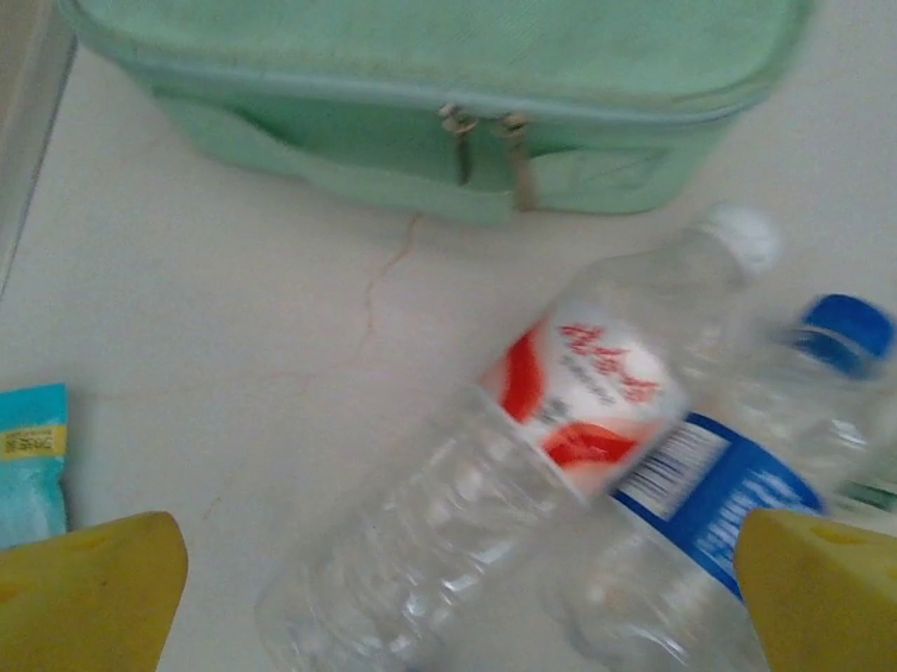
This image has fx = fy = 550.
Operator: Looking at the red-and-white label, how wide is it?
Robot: 5.5 centimeters
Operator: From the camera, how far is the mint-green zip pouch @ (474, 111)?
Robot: 17.2 centimeters
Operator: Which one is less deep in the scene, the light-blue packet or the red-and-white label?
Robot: the red-and-white label
